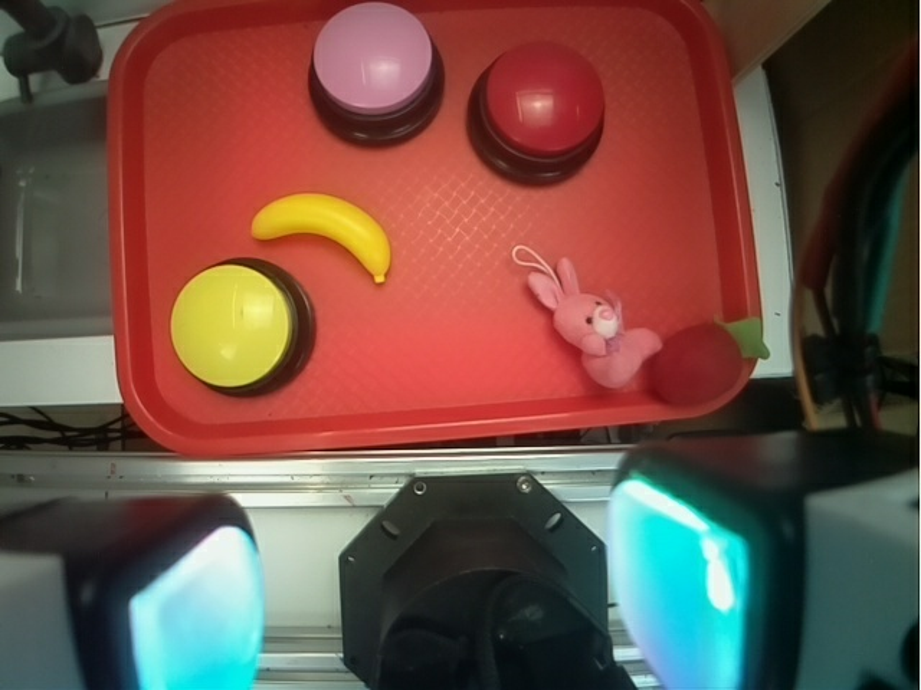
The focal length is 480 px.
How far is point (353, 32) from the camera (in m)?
0.270
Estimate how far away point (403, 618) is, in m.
0.185
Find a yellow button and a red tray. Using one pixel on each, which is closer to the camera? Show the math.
Yellow button: pixel (232, 329), depth ~ 26.2 cm
Red tray: pixel (439, 352), depth ~ 29.5 cm
Compare the depths: 26.2 < 29.5
Answer: yellow button
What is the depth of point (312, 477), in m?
0.281
